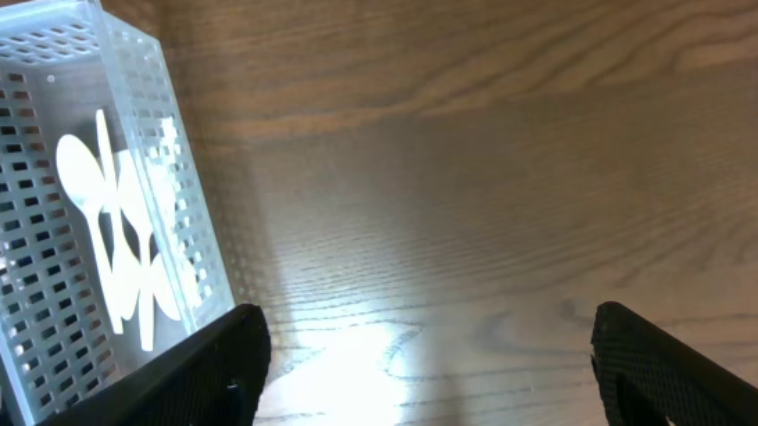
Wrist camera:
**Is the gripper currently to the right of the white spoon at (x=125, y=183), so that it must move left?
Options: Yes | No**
Yes

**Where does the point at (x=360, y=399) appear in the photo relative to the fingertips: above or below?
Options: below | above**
below

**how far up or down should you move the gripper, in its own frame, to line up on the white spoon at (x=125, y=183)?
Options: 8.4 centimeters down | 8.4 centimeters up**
8.4 centimeters down

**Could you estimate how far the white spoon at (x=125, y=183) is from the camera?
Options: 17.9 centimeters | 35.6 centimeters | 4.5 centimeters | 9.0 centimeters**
35.6 centimeters

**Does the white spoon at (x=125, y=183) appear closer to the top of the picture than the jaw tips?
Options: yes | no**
yes

